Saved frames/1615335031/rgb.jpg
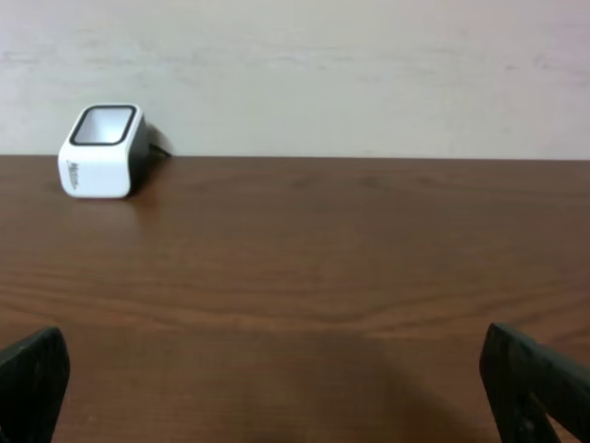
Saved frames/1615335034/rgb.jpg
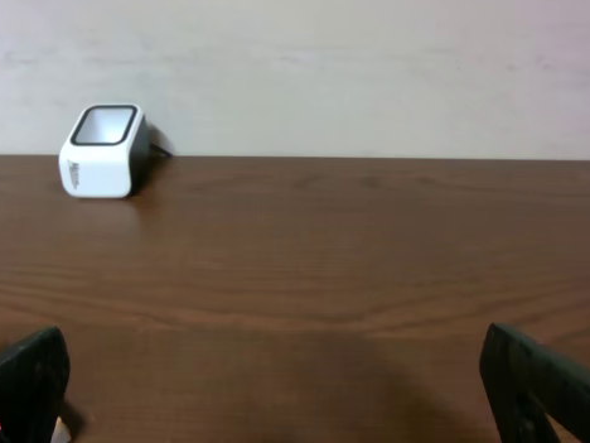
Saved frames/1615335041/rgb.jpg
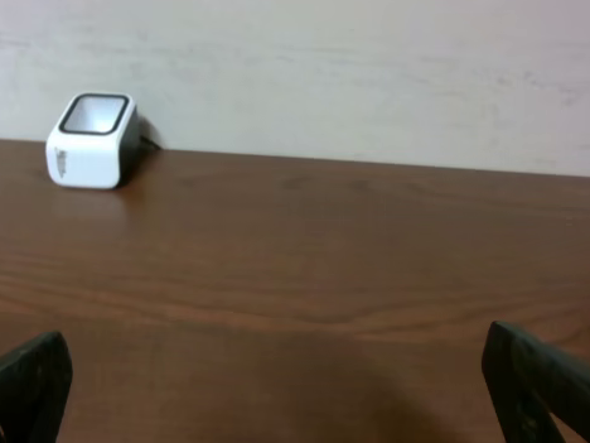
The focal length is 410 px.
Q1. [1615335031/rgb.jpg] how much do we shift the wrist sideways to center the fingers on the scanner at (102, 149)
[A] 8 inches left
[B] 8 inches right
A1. [A]

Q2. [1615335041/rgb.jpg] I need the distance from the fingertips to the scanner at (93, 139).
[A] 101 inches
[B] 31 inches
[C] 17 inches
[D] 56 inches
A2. [C]

